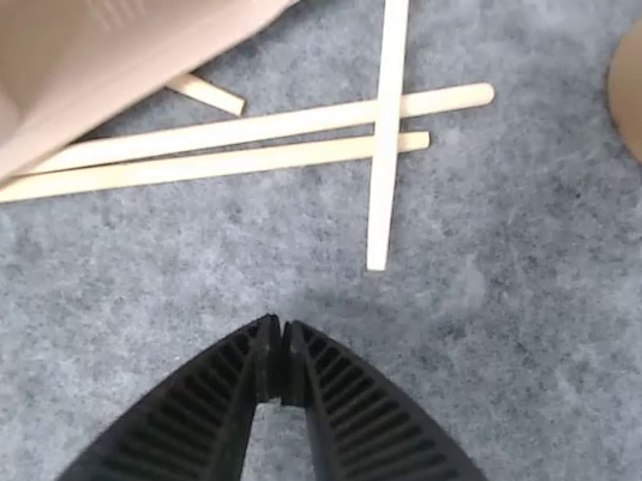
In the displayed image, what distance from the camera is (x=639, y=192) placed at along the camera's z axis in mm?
146

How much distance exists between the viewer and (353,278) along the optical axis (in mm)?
139

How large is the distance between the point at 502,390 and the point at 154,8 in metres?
0.13

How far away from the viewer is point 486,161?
144mm

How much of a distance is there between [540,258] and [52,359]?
0.414ft

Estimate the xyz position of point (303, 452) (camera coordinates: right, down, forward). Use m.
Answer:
(-0.004, 0.053, 0.134)

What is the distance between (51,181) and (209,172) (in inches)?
1.48

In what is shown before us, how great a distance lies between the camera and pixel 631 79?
0.14 meters

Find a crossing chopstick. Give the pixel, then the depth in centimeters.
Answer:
(388, 115), 13.7 centimeters

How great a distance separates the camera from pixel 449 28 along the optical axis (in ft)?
0.48

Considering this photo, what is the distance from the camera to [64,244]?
0.444 feet

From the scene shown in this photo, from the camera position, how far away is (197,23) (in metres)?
0.13

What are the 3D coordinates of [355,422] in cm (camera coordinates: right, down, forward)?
(0.6, 3.1, 9.3)

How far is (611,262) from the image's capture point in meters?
0.14
